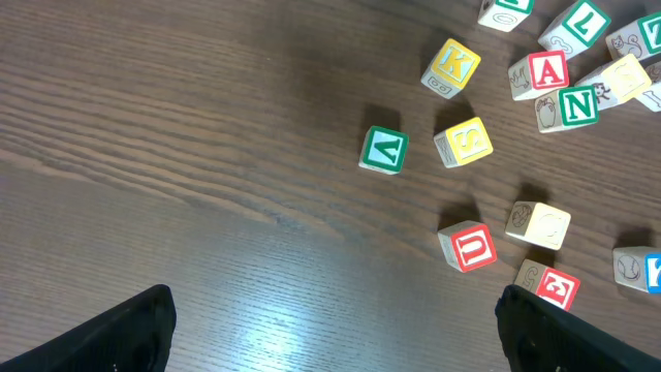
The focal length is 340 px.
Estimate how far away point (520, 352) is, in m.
0.09
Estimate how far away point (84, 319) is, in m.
0.28
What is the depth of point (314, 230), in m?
0.28
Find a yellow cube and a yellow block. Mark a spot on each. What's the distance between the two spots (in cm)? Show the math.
Yellow cube: at (627, 81), depth ≈ 26.0 cm
Yellow block: at (455, 63), depth ≈ 25.9 cm
Difference in the image plane ≈ 13.6 cm
Depth difference = 26.0 - 25.9 = 0.1 cm
Straight-line distance = sqrt(difference in the image plane^2 + depth difference^2) = sqrt(13.6^2 + 0.1^2) = 13.6 cm
